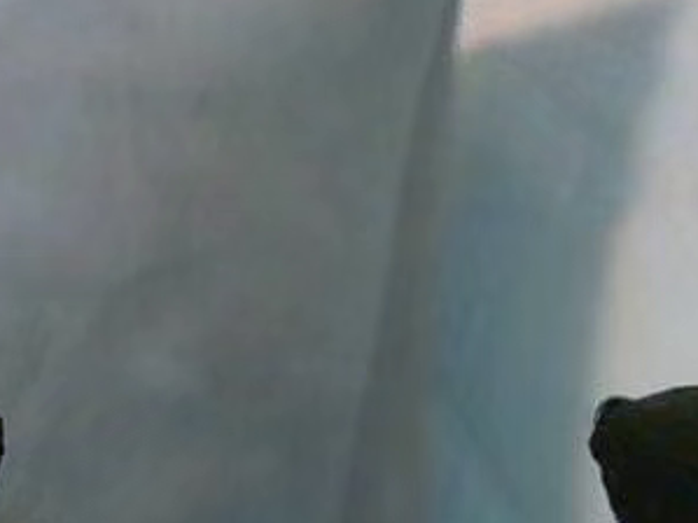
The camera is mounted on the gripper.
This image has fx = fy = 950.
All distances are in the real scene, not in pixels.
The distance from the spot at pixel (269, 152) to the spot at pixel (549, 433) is 11.4 centimeters.
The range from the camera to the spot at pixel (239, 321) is 16.7 centimeters.
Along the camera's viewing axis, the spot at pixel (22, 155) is 15.9 centimeters out.
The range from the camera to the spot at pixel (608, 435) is 10.9 centimeters.
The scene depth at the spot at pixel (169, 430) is 14.4 centimeters.
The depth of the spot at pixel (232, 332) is 16.5 centimeters.
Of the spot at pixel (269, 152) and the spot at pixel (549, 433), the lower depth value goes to the spot at pixel (269, 152).
